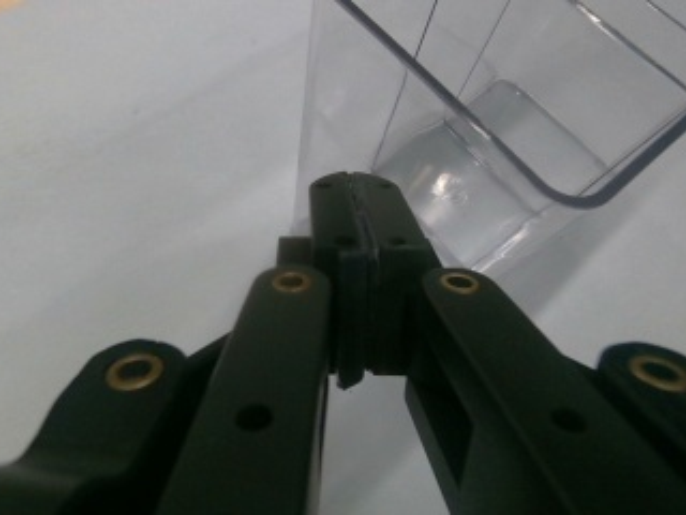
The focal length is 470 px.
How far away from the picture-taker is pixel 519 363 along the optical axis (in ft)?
0.210

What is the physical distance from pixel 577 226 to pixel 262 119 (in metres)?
0.132

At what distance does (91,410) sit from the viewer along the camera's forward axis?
0.182ft

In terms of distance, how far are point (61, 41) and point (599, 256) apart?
236mm

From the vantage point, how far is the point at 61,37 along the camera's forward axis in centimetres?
18.9

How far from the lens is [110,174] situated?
16.7cm

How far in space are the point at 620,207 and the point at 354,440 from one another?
14.2 cm

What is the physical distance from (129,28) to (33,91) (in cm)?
5.0

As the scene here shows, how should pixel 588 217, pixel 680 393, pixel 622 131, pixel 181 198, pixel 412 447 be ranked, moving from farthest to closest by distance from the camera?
pixel 622 131, pixel 588 217, pixel 181 198, pixel 412 447, pixel 680 393

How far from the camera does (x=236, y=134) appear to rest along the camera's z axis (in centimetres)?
18.2

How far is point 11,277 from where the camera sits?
146 mm

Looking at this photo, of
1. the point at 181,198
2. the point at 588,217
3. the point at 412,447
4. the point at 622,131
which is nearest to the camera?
the point at 412,447

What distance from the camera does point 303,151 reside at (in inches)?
7.23

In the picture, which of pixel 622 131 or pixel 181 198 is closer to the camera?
pixel 181 198

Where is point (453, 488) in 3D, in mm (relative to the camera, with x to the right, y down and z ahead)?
(17, 36, 73)

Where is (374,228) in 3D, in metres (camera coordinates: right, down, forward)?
(0.006, -0.006, 0.096)

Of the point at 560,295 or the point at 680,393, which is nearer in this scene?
the point at 680,393

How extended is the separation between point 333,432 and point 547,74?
18.5cm

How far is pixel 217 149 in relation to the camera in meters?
0.178

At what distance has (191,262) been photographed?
0.519 feet

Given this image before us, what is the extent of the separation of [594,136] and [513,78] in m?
0.045

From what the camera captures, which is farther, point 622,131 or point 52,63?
point 622,131

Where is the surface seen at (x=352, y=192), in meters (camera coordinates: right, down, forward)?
(0.002, -0.016, 0.115)
